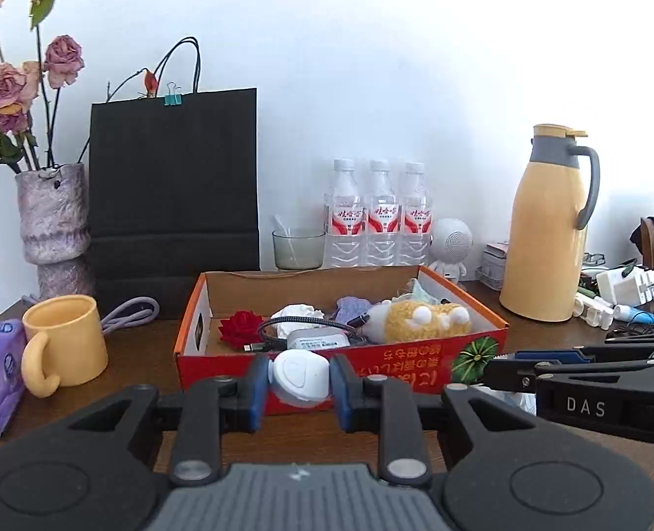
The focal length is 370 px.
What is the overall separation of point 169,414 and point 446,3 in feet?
2.540

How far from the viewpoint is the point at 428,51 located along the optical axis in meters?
0.578

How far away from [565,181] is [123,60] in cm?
74.0

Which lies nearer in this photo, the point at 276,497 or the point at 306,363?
the point at 276,497

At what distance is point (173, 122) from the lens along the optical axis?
17.46 inches

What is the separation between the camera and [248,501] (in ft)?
0.162

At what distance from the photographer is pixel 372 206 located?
0.587 metres

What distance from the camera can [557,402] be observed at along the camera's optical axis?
12.6 cm

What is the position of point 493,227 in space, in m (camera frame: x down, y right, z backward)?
(-0.078, 0.345, -0.702)

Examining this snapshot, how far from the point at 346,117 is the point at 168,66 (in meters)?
0.315

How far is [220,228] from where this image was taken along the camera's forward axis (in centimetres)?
48.7

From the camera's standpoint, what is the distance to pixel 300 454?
26.9 cm

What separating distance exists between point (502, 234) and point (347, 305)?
412mm

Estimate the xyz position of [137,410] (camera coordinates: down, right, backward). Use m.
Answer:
(0.035, -0.045, -0.075)

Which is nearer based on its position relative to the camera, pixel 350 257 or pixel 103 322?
pixel 103 322

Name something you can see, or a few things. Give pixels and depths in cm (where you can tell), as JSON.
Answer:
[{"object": "small white rounded case", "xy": [301, 379]}, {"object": "yellow mug", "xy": [65, 347], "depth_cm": 30.4}, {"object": "coiled black cable", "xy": [284, 332]}]

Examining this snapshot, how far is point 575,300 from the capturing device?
0.520 meters

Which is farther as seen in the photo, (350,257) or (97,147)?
(350,257)
